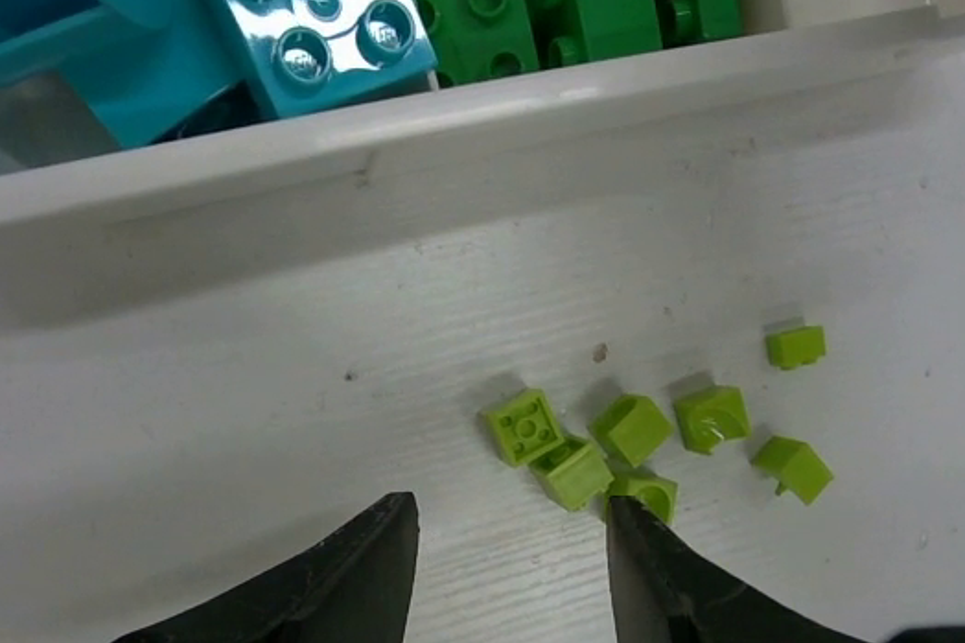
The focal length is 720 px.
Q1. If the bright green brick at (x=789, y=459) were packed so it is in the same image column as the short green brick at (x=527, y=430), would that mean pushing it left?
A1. yes

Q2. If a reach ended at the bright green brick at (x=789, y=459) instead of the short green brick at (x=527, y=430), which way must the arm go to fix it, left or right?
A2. left

